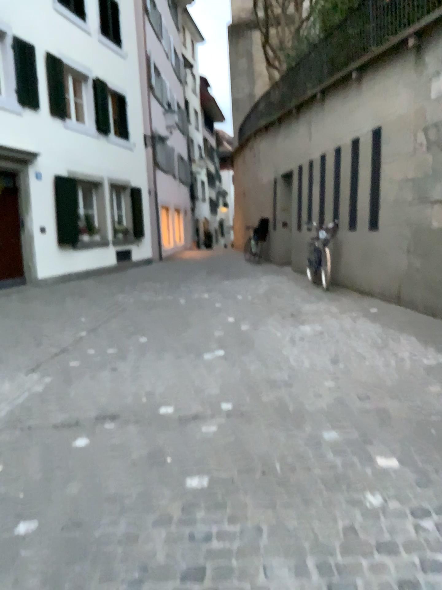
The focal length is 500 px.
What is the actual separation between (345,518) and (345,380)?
1.80 m

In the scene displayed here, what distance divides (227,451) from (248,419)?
0.46 m

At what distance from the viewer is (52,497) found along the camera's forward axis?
97.4 inches

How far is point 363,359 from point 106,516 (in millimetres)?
2733

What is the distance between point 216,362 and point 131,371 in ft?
2.60

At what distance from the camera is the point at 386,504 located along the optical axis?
2172 mm

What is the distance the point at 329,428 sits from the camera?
3.00 metres

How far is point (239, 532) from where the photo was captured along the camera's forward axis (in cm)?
207

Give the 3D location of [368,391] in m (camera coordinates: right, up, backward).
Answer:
(1.06, -0.74, -3.55)

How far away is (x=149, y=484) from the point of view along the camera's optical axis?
8.28 feet

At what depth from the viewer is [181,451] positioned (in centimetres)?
287

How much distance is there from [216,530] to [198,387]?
189 centimetres

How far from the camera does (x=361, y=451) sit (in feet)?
8.76

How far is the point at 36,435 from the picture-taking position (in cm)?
329

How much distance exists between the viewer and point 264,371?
4.25 m

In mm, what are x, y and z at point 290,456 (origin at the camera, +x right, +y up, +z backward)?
(381, -911, -2697)

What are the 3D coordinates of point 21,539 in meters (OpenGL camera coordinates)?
(-0.87, -1.09, -2.16)
